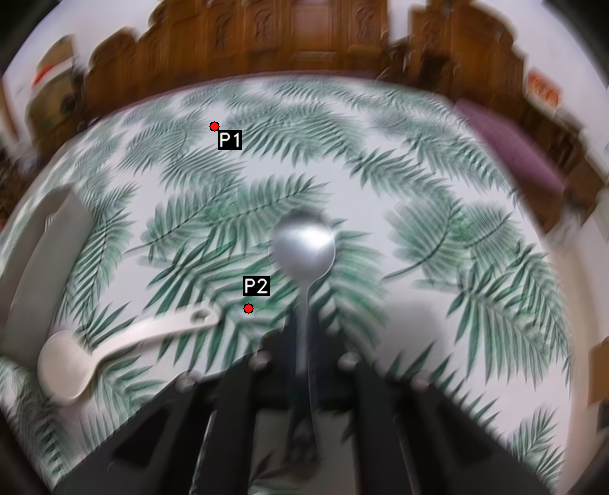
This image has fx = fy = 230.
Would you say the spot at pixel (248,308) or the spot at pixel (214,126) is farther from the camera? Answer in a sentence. Of the pair the spot at pixel (248,308) and the spot at pixel (214,126), the one farther out is the spot at pixel (214,126).
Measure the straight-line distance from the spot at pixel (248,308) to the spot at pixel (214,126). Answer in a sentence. The estimated distance from the spot at pixel (214,126) to the spot at pixel (248,308) is 28.2 cm.
